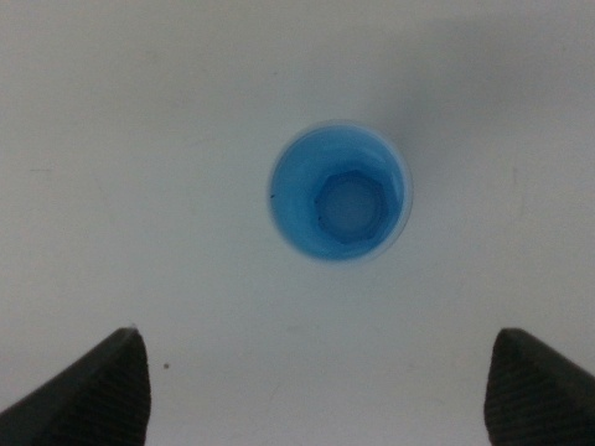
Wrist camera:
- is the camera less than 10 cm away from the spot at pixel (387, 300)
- No.
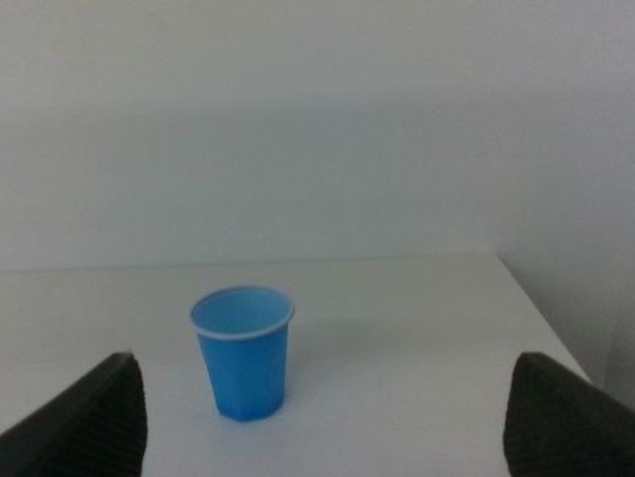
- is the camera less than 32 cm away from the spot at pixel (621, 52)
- No.
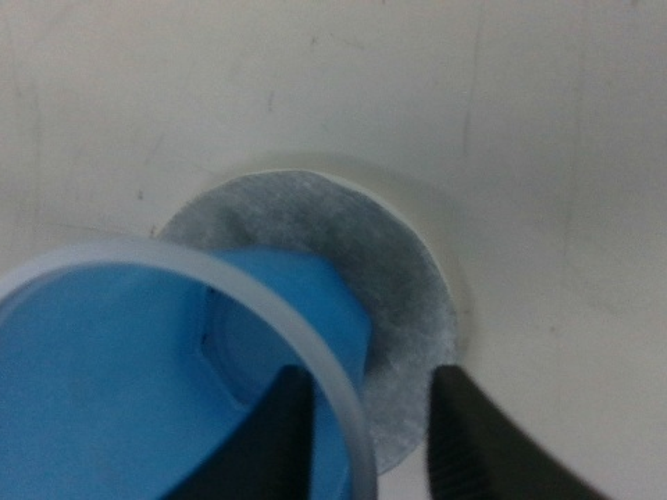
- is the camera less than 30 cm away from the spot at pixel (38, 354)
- Yes.
